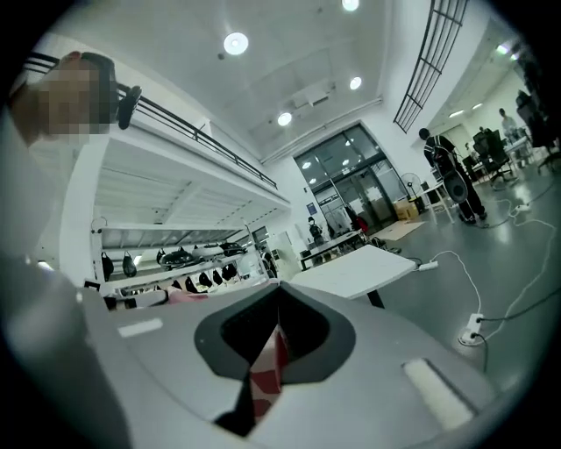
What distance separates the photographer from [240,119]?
3.980m

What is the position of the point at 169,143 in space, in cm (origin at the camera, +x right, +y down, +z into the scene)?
(-140.9, -97.4, 124.1)

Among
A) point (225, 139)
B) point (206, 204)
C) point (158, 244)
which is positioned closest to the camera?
point (158, 244)

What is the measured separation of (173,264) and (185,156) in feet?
4.471

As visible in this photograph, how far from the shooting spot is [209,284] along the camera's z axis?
1.684 m

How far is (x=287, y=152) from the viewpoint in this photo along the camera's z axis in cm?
555.1

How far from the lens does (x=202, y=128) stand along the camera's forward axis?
10.366 ft

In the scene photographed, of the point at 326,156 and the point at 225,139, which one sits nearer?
the point at 225,139

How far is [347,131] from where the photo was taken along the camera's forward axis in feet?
16.675

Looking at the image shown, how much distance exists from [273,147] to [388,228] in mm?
5787

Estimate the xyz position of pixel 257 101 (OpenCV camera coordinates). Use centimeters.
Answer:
(-79.4, -399.6, 353.0)

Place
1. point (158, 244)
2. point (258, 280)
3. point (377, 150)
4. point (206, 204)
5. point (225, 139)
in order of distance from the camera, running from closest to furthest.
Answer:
point (158, 244)
point (258, 280)
point (206, 204)
point (225, 139)
point (377, 150)

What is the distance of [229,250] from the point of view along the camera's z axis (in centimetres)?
173.3

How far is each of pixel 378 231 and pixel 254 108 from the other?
6.354 m

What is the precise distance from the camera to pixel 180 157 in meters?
1.351

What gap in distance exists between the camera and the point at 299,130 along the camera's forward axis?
521.1cm

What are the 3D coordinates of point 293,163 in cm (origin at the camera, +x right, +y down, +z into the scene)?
(54.9, -253.9, 565.0)

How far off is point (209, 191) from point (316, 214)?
3878mm

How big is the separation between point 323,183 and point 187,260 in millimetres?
5349

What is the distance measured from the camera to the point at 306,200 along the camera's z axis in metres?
5.327

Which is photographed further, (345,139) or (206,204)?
(345,139)

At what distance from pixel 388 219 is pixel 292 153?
16.061ft
